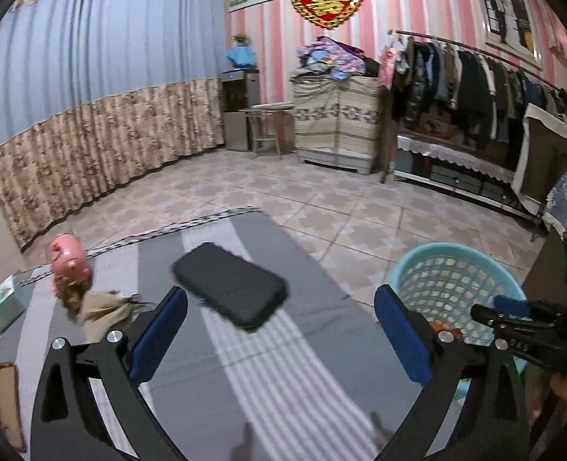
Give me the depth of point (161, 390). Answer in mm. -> around 163 mm
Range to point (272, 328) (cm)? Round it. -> around 23 cm
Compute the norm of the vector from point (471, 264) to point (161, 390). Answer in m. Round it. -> around 0.46 m
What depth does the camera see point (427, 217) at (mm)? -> around 1327 mm
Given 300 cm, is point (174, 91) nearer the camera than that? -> yes
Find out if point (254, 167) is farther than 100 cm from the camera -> yes
